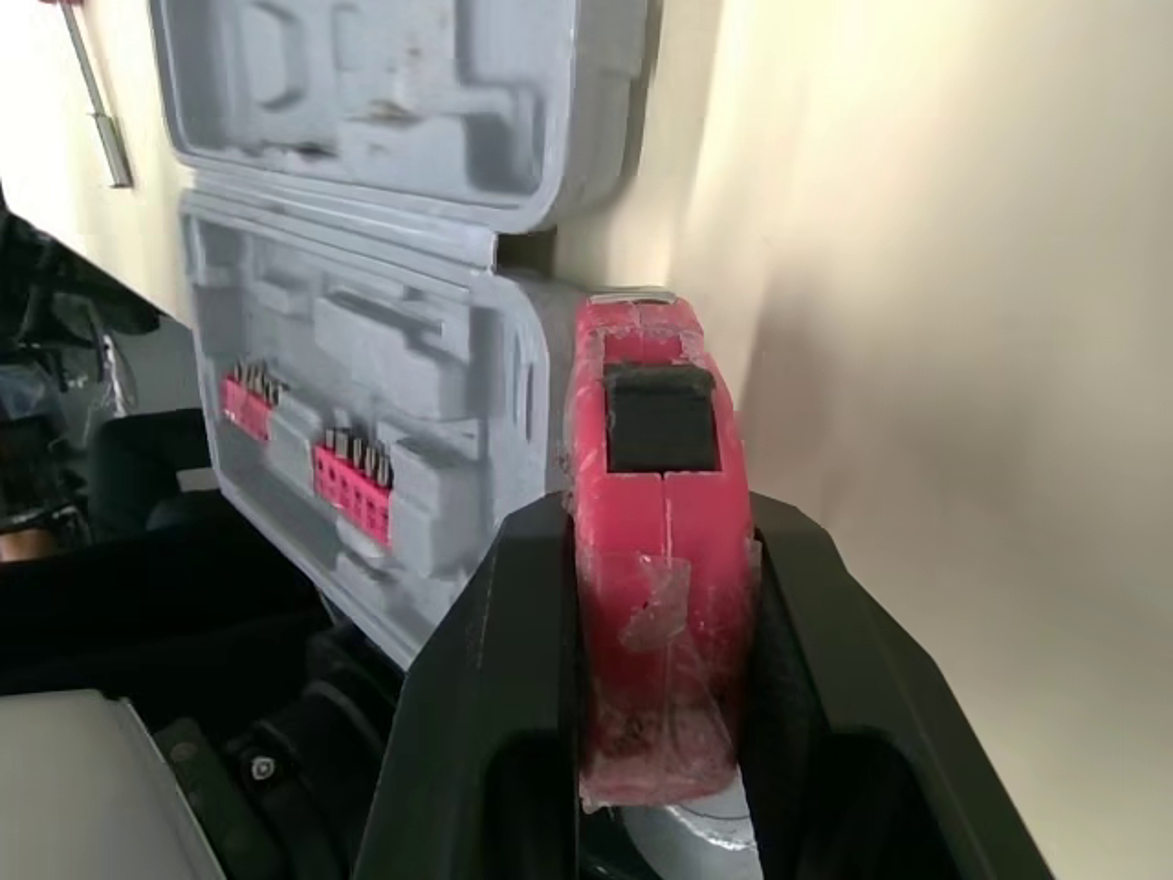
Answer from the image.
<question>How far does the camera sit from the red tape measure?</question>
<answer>6.7cm</answer>
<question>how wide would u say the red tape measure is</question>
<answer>1.7cm</answer>
